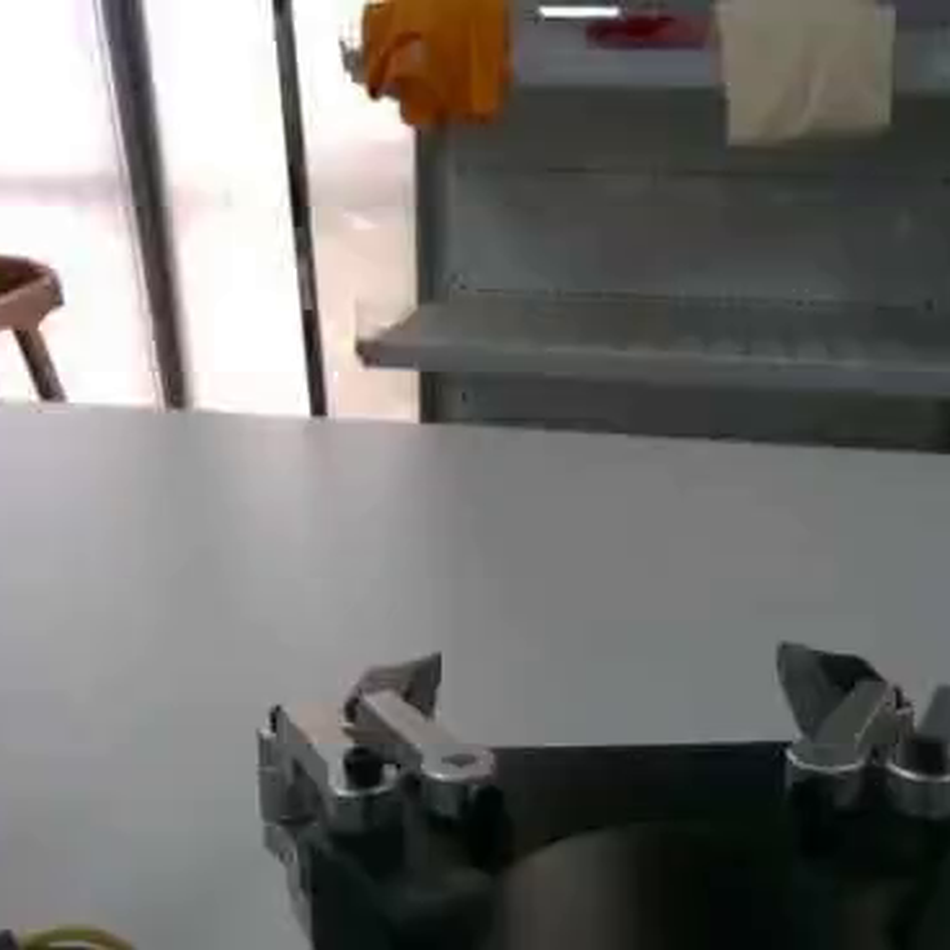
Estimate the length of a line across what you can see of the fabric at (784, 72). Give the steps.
Physical size ≈ 19.2 cm
Opposite edges: (724, 72), (891, 72)
Size in pixels = 891 − 724 = 167 px
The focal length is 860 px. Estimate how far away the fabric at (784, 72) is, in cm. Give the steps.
Depth = focal length × physical size / size in pixels = 860 × 19.2 / 167 = 98.9 cm
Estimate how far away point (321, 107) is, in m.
1.649
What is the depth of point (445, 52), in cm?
102.2
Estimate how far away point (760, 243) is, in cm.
140.8
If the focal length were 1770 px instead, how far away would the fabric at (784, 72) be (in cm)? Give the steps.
Depth = focal length × physical size / size in pixels = 1770 × 19.2 / 167 = 203.5 cm
